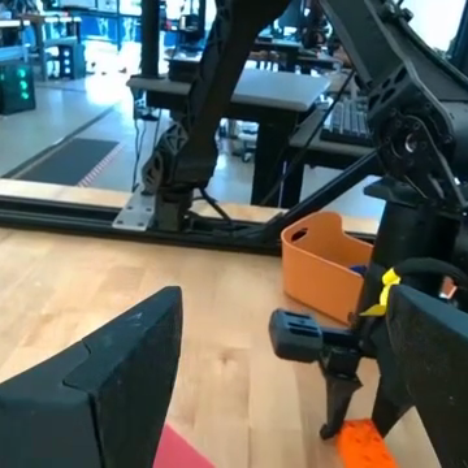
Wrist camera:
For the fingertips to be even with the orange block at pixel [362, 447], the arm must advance 16 centimeters.
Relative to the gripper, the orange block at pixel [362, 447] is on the right.
